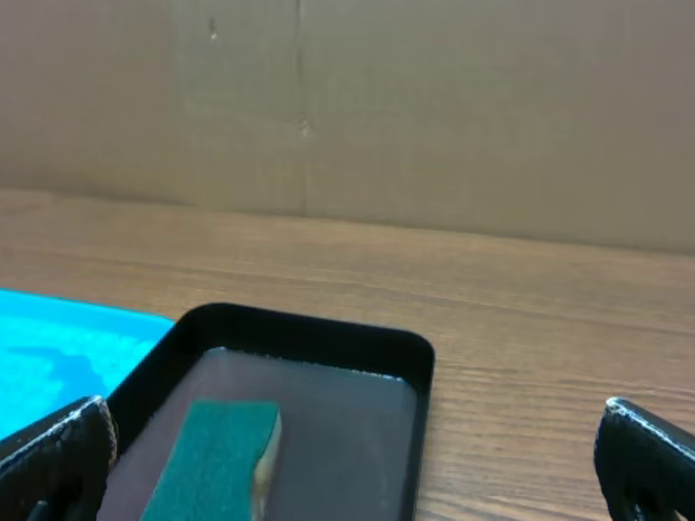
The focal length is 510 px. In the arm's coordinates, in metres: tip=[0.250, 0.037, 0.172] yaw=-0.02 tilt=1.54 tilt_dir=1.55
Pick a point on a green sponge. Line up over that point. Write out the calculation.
Green sponge: at (212, 489)
Spot straight below the gripper: below the picture
Gap right in the picture ≈ -0.066 m
Gap up in the picture ≈ 0.102 m
Picture right, in the arm's axes = (cos(yaw), sin(yaw)) = (cos(-0.02), sin(-0.02)) = (1.000, -0.020)
Picture up, in the arm's axes = (-sin(yaw), cos(yaw)) = (0.020, 1.000)
Move = gap right * picture right + gap up * picture up = -0.066 * (1.000, -0.020) + 0.102 * (0.020, 1.000) = (-0.064, 0.103) m
New position = tip + move = (0.250, 0.037) + (-0.064, 0.103) = (0.186, 0.140) m
Distance to move = sqrt((-0.064)^2 + 0.103^2) = 0.121 m
Lined up before the move (within 0.02 m)? 0.121 >= 0.02, so no
